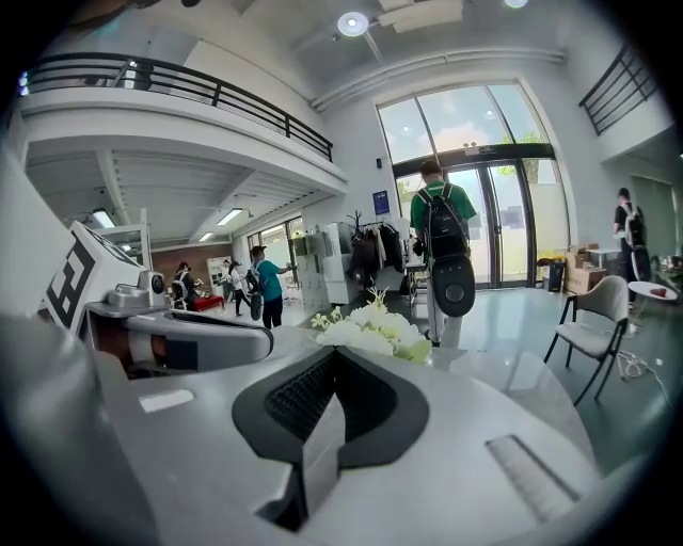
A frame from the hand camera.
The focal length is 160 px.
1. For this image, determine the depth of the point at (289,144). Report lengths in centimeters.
194.4 cm
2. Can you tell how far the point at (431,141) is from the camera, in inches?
98.6 in
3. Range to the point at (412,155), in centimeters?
280.0 cm
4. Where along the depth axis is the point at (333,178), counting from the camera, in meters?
3.029 m
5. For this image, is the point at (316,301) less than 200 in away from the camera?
yes
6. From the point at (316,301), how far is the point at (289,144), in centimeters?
308.6 cm
